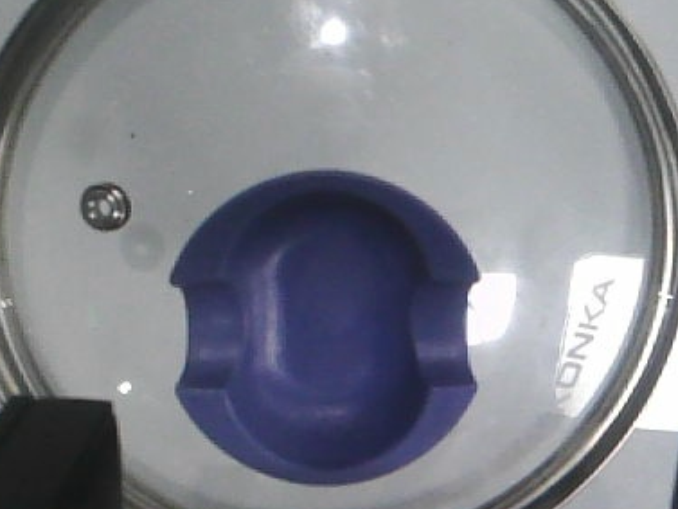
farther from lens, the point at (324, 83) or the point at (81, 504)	point at (324, 83)
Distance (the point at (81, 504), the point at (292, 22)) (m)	0.14
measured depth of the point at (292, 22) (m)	0.21
